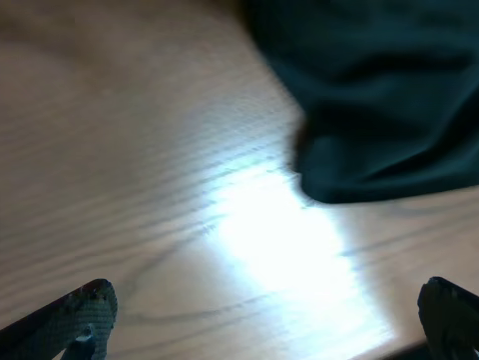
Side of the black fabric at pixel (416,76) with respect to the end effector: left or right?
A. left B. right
B
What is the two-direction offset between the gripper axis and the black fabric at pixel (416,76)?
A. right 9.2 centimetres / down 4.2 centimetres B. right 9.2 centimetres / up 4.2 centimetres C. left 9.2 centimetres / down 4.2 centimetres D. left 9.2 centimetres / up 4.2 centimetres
B
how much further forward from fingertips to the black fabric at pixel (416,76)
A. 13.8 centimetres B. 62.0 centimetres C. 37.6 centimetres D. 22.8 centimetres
A
